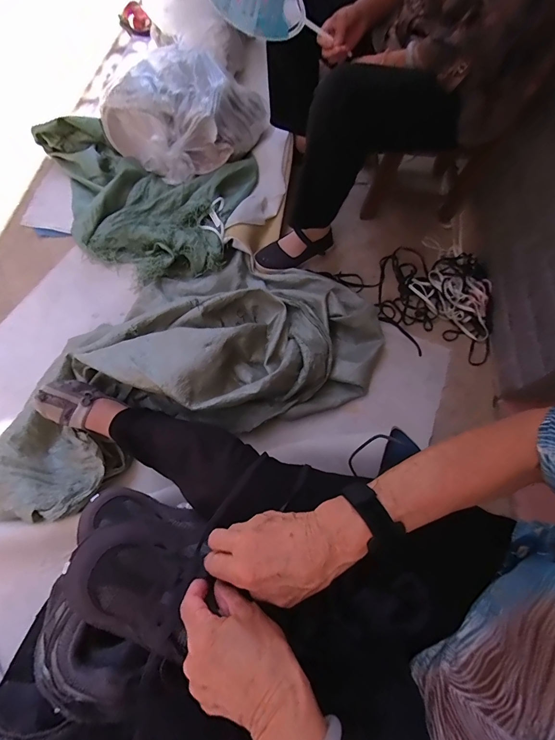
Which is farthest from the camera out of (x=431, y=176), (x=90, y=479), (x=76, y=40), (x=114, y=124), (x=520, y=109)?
(x=76, y=40)

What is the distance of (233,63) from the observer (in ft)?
4.453

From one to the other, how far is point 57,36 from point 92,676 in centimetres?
228.5

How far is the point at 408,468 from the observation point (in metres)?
0.316

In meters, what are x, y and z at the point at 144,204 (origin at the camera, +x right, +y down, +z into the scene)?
(-0.382, -0.473, 1.025)

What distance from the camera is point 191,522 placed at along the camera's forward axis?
0.438 m

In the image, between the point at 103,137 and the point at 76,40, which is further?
the point at 76,40

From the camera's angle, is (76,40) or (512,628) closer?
(512,628)

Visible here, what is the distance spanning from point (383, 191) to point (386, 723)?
1079 millimetres

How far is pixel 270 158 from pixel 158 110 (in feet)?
1.090

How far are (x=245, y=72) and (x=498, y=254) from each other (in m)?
1.201

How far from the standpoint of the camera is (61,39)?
5.112 feet

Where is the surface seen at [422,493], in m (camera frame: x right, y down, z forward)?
(0.122, 0.104, 0.302)

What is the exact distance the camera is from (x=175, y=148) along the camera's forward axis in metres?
1.014

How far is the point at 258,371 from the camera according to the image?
0.786m

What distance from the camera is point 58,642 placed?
0.374 metres

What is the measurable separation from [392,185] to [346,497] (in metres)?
0.937

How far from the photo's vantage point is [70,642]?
371 mm

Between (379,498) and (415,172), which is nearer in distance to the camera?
(379,498)

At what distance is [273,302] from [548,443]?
0.627 metres

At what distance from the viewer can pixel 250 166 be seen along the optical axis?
1.079m

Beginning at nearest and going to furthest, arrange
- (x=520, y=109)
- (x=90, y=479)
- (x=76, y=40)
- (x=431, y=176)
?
1. (x=90, y=479)
2. (x=520, y=109)
3. (x=431, y=176)
4. (x=76, y=40)

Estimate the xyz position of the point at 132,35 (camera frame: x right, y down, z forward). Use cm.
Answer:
(-60.9, -140.3, 150.4)
